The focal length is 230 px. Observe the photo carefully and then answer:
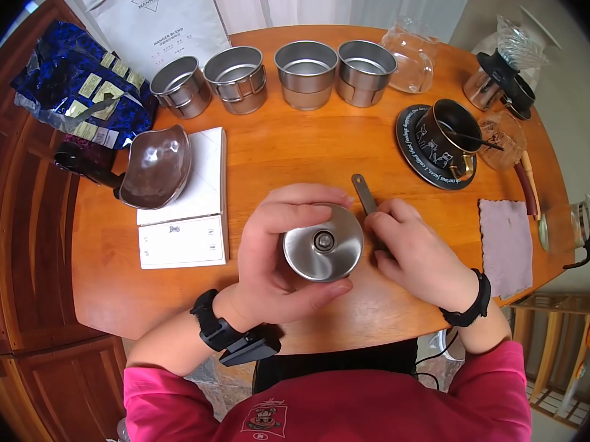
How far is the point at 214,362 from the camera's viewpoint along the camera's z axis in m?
0.94

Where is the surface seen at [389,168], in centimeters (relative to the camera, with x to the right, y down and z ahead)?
(12.7, -7.1, 28.3)

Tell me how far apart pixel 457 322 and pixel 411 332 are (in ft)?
0.28

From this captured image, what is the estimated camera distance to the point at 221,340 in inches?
7.33

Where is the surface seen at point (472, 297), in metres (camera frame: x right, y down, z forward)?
(0.175, 0.073, 0.163)

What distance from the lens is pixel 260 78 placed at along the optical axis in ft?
0.85

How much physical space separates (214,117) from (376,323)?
0.38 m

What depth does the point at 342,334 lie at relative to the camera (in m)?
0.27

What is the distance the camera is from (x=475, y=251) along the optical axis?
0.839 ft

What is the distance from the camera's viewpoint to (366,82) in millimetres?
264

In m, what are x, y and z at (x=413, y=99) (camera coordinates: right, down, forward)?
(0.202, -0.210, 0.310)

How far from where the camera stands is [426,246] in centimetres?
18.2

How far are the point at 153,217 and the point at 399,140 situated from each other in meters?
0.35

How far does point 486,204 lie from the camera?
259 mm

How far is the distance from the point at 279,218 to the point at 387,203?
152 mm

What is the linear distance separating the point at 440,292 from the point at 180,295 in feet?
1.00

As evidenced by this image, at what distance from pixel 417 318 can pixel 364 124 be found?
27.9cm

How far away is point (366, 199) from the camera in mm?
276
